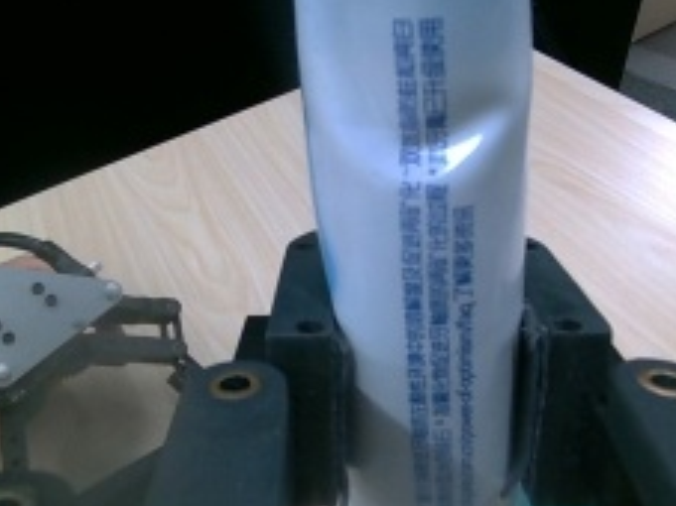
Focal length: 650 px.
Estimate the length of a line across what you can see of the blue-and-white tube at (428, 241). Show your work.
Actual span ~ 2.4 cm
Edges: (323, 247), (522, 237)
Span in pixels = sqrt((522 - 323)**2 + (247 - 237)**2) = 199 px
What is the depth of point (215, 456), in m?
0.060
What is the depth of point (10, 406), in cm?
28.4
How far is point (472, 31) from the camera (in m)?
0.066
